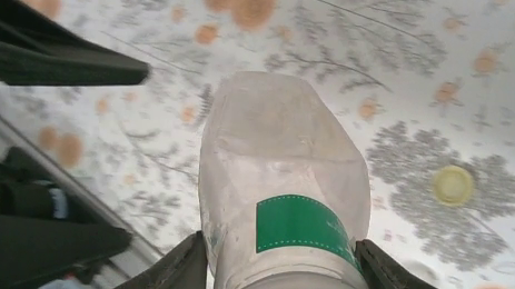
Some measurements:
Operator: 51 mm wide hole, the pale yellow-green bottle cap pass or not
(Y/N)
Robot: Y
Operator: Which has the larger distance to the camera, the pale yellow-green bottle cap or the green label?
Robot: the pale yellow-green bottle cap
